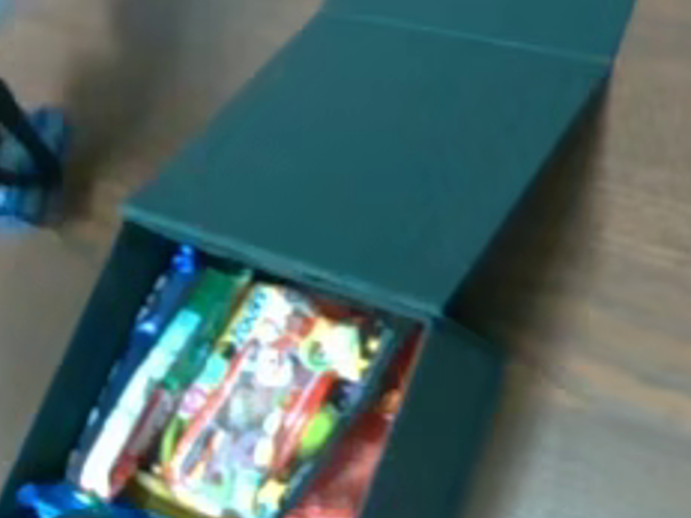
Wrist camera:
Prompt: Please tell me whether point (611, 205) or point (177, 49) is farther from the camera.
Response: Point (177, 49) sits farther back.

Prompt: Estimate the camera's range to point (142, 309).
Response: Looks like 558 mm.

Prompt: Tell me the distance from the viewpoint to point (270, 253).
Response: 485 mm.

Prompt: Give the depth of point (456, 157) relative to the camera.
Response: Around 490 mm.

Prompt: Judge whether point (127, 259) lies more than 300 mm away from the camera.
Response: Yes.

Prompt: Tell me the distance from the viewpoint to point (195, 324).
Response: About 524 mm.

